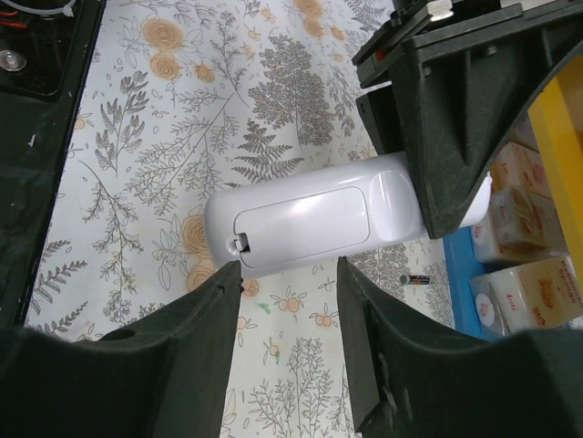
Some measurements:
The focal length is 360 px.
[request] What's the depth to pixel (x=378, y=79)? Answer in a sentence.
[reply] I'd say 16.9 cm.
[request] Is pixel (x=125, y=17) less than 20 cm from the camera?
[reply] No.
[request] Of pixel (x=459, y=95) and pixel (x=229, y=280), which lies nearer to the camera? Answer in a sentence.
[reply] Pretty sure it's pixel (x=229, y=280).
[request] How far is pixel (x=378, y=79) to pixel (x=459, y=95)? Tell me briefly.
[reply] approx 3.9 cm
